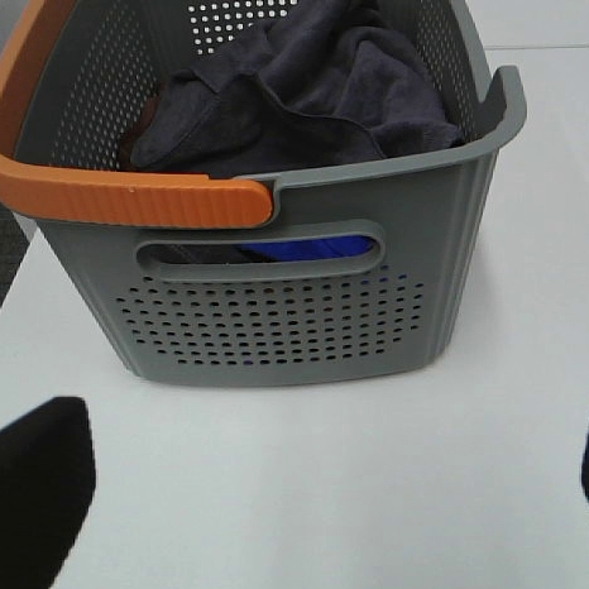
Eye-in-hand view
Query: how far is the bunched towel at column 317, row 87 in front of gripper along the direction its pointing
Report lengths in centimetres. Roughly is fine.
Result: 43 cm.
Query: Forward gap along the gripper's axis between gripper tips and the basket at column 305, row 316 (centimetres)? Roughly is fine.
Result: 22 cm.
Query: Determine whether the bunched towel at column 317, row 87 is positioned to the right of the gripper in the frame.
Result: No.
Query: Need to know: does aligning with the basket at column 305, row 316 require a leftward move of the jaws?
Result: Yes.
